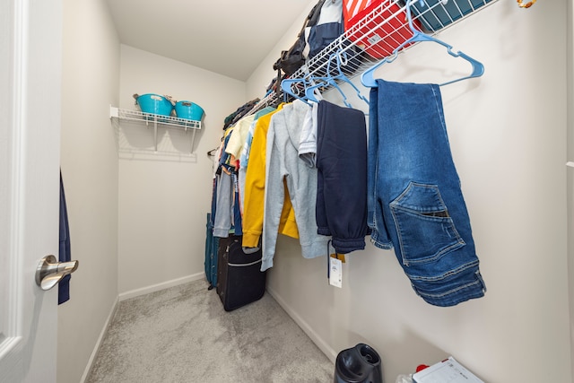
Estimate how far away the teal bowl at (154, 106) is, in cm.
181.2
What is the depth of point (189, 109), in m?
1.98
